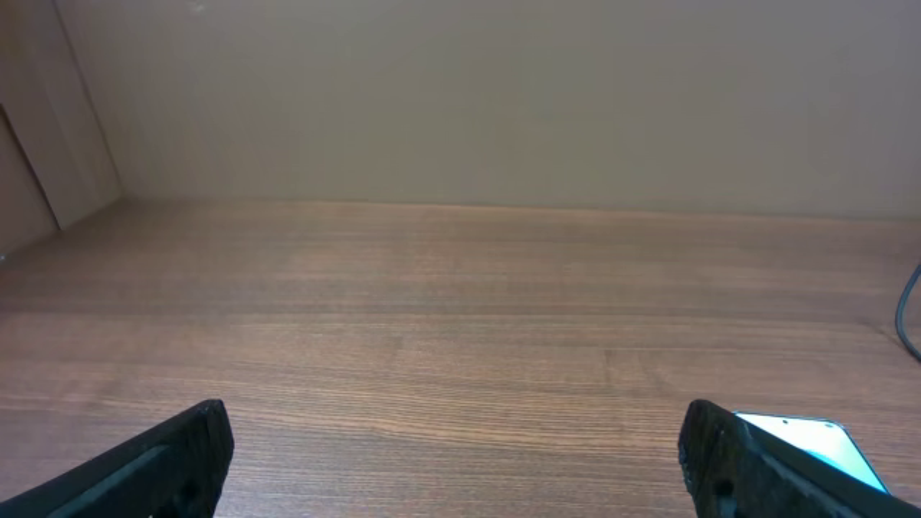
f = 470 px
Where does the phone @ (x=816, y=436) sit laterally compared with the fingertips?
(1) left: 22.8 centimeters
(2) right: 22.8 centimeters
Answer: 2
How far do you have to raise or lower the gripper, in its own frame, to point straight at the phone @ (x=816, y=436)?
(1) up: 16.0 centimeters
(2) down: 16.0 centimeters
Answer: 2
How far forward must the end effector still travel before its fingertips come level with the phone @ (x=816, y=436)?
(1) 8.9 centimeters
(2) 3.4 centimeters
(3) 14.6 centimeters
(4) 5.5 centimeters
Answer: 3
